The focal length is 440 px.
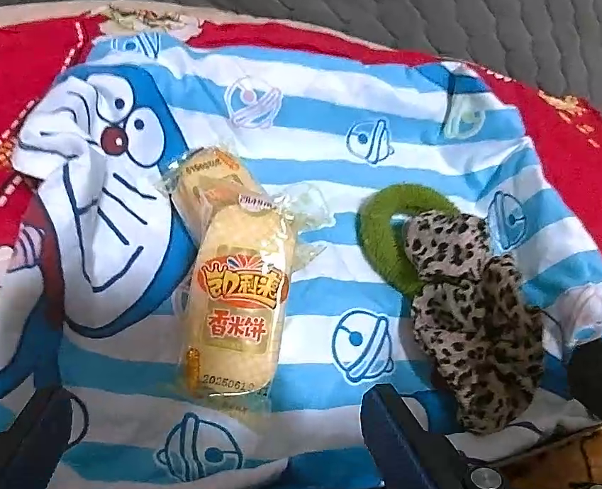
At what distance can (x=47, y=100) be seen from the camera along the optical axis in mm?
206

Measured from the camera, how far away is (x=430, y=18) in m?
0.481

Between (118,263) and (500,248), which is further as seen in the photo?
(500,248)

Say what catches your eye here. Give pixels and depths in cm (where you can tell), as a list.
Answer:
- green hair ring (383,220)
- striped cartoon cloth (298,127): 28.0 cm

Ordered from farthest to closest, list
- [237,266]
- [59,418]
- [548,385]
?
1. [548,385]
2. [237,266]
3. [59,418]

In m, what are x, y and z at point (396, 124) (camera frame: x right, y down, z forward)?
(0.070, -0.084, 0.298)

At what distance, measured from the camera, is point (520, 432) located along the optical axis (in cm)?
18.0

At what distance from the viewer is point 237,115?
0.264m

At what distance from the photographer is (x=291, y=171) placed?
27.1cm

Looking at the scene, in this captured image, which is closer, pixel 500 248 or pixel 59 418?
pixel 59 418

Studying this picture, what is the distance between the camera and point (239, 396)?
0.184 m

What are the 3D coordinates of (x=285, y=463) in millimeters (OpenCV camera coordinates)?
(-3, 82, 152)

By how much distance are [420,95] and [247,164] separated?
0.133 meters

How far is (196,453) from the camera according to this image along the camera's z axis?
161mm

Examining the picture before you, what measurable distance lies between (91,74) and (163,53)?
49mm

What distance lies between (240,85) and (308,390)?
0.181m

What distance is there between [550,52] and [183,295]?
0.618m

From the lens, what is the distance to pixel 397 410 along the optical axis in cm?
10.3
